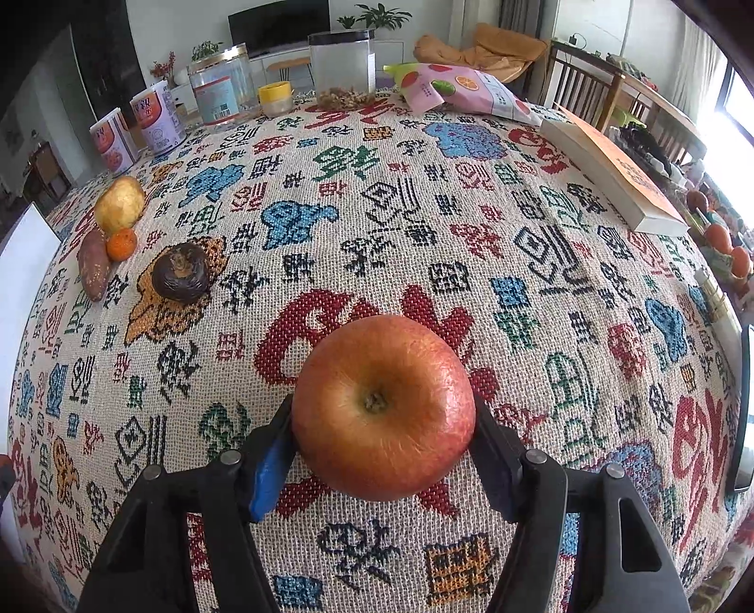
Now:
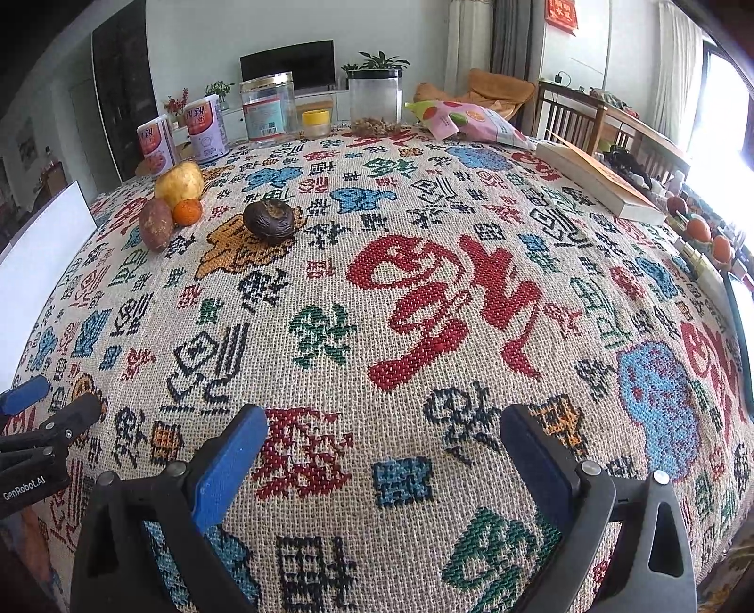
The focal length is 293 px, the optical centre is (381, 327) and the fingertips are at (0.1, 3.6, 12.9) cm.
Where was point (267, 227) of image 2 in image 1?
[174, 291]
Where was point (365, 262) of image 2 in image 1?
[277, 338]
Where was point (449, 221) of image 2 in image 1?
[395, 262]
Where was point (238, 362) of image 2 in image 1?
[161, 460]
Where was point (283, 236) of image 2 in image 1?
[195, 295]
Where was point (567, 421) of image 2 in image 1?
[476, 561]
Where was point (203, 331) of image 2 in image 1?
[133, 417]
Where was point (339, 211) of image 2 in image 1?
[264, 245]
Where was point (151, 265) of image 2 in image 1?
[94, 314]
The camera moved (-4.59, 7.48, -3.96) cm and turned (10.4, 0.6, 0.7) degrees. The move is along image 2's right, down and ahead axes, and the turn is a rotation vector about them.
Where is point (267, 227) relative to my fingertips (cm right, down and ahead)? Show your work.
Match in image 1: (174, 291)
Lens distortion: noticeable, but triangulation still works here
Corrected for the turn = (174, 291) rotated by (-10.4, -0.6, -0.7) degrees = (170, 347)
Parallax in y = 347 - 227 = 120 px
Pixels from centre = 347 - 327 = 20 px
Depth = (focal length * move down - pixels from centre * move ahead) / parallax = (293 * 7.48 - 20 * (-3.96)) / 120 = (2191.64 - (-79.2)) / 120 = 2270.84 / 120 = 18.9 cm
Right of the camera ≈ -8.2 cm
Down from the camera ≈ -7.1 cm
Offset = (right, down, depth) - fingertips = (-8.2, -7.1, 18.9) - (0.1, 3.6, 12.9) = (-8.3, -10.7, 6.0) cm
Between the fingers? no
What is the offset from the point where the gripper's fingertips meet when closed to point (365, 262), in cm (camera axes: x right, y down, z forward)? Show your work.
Match in image 1: (277, 338)
Lens distortion: small
Corrected for the turn = (277, 338) rotated by (-10.4, -0.6, -0.7) degrees = (271, 394)
Parallax in y = 394 - 262 = 132 px
Pixels from centre = 394 - 327 = 67 px
Depth = (focal length * move down - pixels from centre * move ahead) / parallax = (293 * 7.48 - 67 * (-3.96)) / 132 = (2191.64 - (-265.32)) / 132 = 2456.96 / 132 = 18.6 cm
Right of the camera = (x - centre x) * depth / focal length = (365 - 381) * 18.6 / 293 = -1.0 cm
Down from the camera = (y - centre y) * depth / focal length = (262 - 327) * 18.6 / 293 = -4.1 cm
Offset = (right, down, depth) - fingertips = (-1.0, -4.1, 18.6) - (0.1, 3.6, 12.9) = (-1.1, -7.7, 5.7) cm
Between the fingers? no
